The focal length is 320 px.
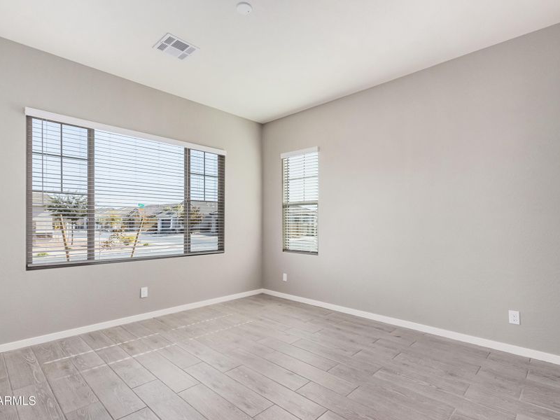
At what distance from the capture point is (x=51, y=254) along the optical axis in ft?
10.1

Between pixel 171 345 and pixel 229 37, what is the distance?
2.84 meters

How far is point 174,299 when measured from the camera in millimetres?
3990

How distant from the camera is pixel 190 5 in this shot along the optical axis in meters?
2.37

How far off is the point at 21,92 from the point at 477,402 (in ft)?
14.5

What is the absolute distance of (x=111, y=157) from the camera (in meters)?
3.53

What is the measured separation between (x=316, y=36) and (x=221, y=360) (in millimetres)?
2886

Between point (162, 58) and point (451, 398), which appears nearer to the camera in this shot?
point (451, 398)

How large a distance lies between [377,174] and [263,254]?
7.53ft

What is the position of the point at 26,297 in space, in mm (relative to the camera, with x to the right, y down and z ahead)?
(-2326, 807, 2906)

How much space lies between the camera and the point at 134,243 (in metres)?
3.70

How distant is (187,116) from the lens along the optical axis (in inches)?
165

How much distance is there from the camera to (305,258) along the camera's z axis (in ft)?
14.8

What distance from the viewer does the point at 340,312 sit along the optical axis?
158 inches

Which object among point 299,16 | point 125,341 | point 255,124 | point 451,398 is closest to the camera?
point 451,398

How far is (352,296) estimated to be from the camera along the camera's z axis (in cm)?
394

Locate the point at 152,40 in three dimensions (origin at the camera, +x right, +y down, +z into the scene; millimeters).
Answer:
(-1137, -1510, 2812)

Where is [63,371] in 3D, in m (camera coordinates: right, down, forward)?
(-1.67, 1.24, 2.44)

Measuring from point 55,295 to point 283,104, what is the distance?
3.44 m

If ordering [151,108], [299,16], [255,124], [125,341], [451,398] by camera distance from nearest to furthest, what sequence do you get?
[451,398], [299,16], [125,341], [151,108], [255,124]

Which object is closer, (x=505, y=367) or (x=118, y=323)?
(x=505, y=367)

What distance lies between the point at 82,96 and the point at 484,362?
449 cm

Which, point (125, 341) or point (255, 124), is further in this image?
point (255, 124)
